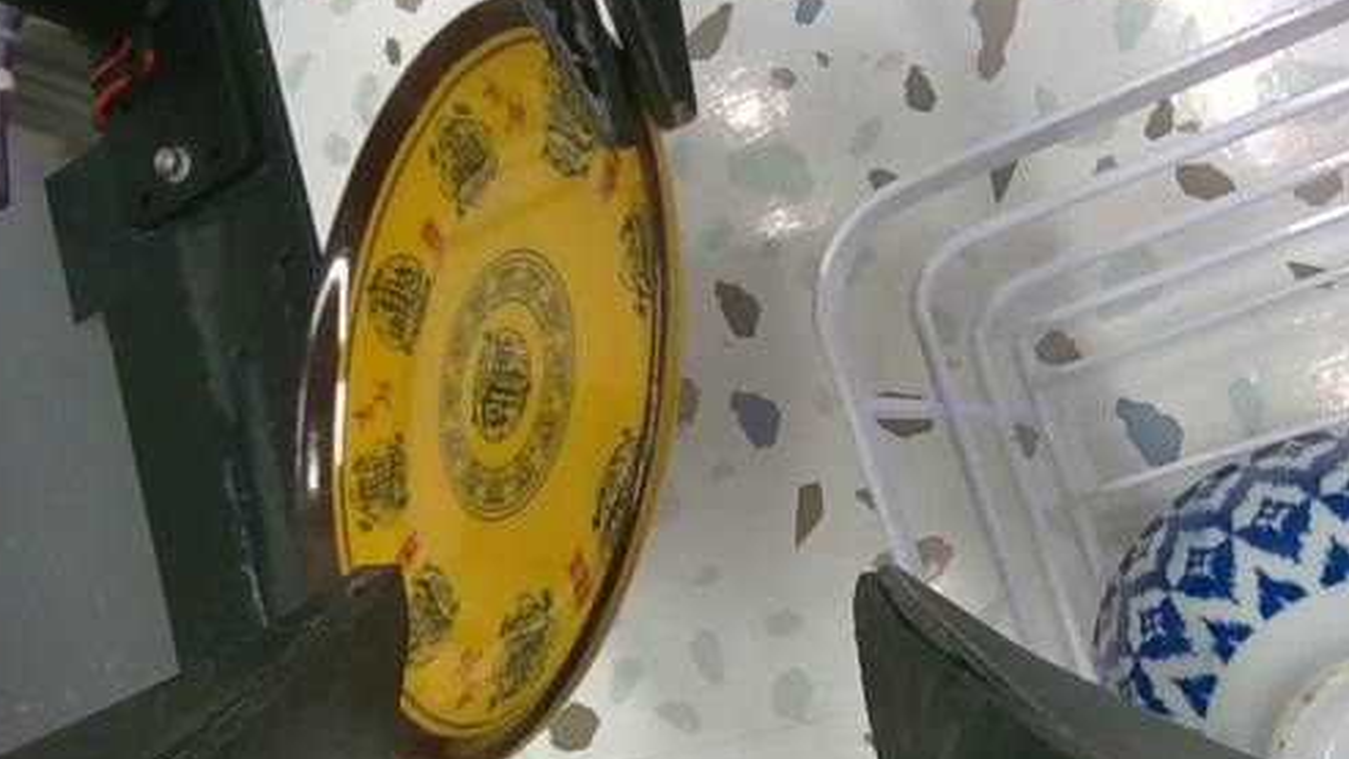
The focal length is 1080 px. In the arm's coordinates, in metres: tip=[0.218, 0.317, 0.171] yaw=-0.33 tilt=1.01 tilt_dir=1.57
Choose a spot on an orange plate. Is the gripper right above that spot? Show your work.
Orange plate: at (489, 376)
Spot straight below the gripper: (901, 553)
Offset right in the image: about -0.060 m
Offset up in the image: about 0.039 m
Image right, in the arm's axes = (cos(yaw), sin(yaw)) = (cos(-0.33), sin(-0.33)) = (0.946, -0.324)
Image up, in the arm's axes = (-sin(yaw), cos(yaw)) = (0.324, 0.946)
Move = offset right * image right + offset up * image up = -0.060 * (0.946, -0.324) + 0.039 * (0.324, 0.946) = (-0.044, 0.056) m
Target = tip + move = (0.218, 0.317) + (-0.044, 0.056) = (0.174, 0.373) m
Length of the move = sqrt((-0.044)^2 + 0.056^2) = 0.071 m
Lined up (within 0.02 m)? 0.071 >= 0.02, so no
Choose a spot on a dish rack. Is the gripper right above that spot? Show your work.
Dish rack: at (1246, 286)
Spot straight below the gripper: (901, 553)
Offset right in the image: about 0.084 m
Offset up in the image: about 0.065 m
Image right, in the arm's axes = (cos(yaw), sin(yaw)) = (cos(-0.33), sin(-0.33)) = (0.946, -0.324)
Image up, in the arm's axes = (-sin(yaw), cos(yaw)) = (0.324, 0.946)
Move = offset right * image right + offset up * image up = 0.084 * (0.946, -0.324) + 0.065 * (0.324, 0.946) = (0.101, 0.034) m
Target = tip + move = (0.218, 0.317) + (0.101, 0.034) = (0.319, 0.351) m
Length of the move = sqrt(0.101^2 + 0.034^2) = 0.107 m
Lined up (within 0.02 m)? 0.107 >= 0.02, so no
